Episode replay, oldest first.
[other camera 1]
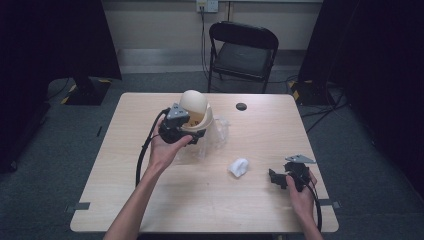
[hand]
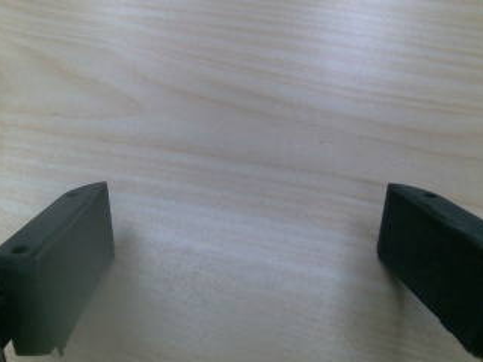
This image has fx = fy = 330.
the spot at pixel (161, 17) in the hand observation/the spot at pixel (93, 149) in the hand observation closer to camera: The spot at pixel (93, 149) in the hand observation.
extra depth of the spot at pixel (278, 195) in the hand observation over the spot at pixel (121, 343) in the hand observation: 24 mm.
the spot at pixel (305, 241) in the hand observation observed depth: 106 mm.
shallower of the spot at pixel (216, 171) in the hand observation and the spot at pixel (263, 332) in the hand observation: The spot at pixel (263, 332) in the hand observation.
